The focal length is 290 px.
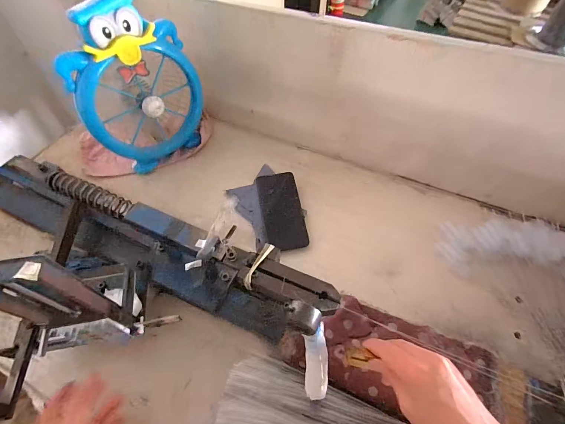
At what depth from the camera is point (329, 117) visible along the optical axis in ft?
1.959

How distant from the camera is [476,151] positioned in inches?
20.78

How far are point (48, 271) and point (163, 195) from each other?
0.379 meters

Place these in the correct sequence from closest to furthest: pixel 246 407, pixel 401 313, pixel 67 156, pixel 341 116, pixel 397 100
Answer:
pixel 246 407 < pixel 401 313 < pixel 397 100 < pixel 341 116 < pixel 67 156

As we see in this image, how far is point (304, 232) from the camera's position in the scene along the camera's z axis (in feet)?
1.788

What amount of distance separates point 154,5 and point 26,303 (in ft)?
1.891

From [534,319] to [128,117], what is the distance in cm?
82.8

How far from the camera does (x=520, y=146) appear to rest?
49.0cm

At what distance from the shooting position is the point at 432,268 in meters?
0.504

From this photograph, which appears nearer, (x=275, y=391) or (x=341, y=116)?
(x=275, y=391)

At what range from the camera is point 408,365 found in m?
0.283

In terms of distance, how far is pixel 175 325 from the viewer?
467 mm

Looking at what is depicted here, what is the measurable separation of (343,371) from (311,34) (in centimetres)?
51.3

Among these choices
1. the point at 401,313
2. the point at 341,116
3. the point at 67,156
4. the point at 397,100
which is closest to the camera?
the point at 401,313

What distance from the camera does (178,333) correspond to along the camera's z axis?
18.12 inches

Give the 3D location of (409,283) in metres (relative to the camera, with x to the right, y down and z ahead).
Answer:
(0.216, 0.121, 0.500)

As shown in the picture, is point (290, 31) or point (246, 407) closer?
point (246, 407)

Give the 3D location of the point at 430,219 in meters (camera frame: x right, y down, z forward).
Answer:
(0.281, 0.014, 0.560)

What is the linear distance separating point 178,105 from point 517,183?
71.8 cm

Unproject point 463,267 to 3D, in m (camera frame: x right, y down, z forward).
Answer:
(0.309, 0.095, 0.503)

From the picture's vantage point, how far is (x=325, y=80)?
54.5 centimetres

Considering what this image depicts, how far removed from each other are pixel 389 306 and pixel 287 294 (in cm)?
24.5

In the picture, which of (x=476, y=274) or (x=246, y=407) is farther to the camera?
(x=476, y=274)
